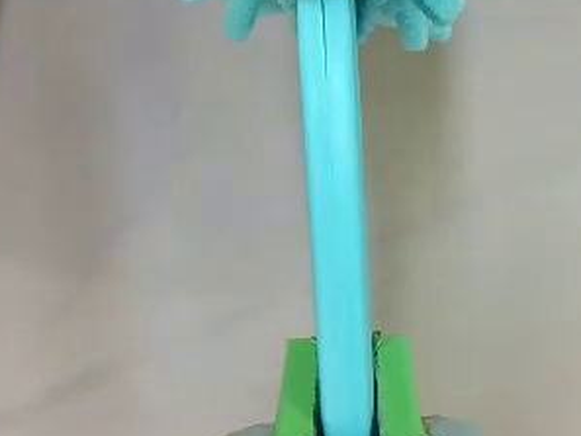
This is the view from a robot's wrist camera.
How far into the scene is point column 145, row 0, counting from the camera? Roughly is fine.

About 14 in.

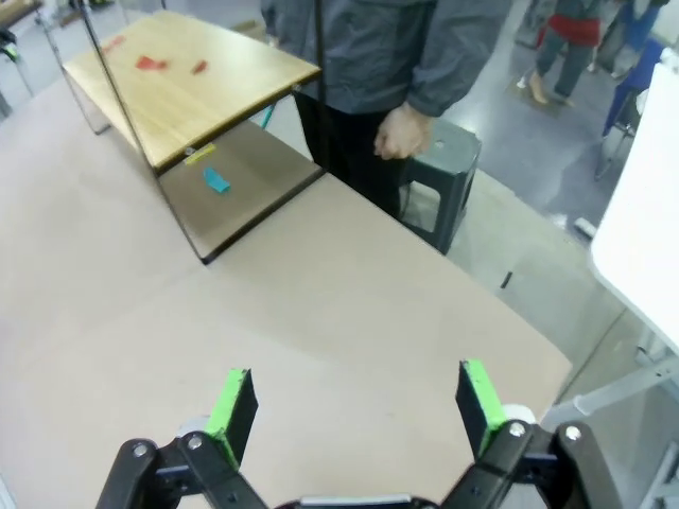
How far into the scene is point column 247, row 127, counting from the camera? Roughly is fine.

About 22 in.

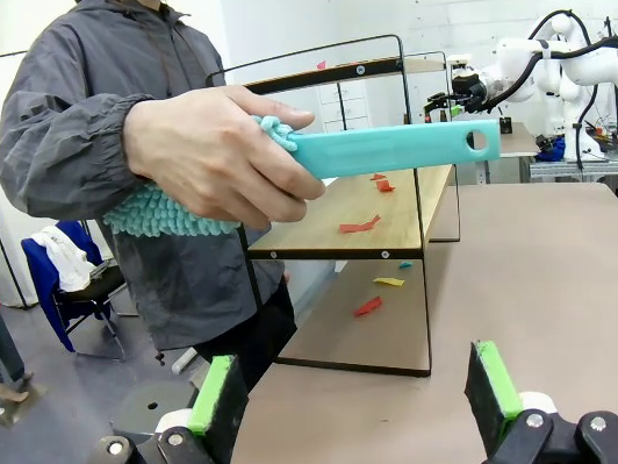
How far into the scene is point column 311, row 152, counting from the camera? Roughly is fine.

About 10 in.

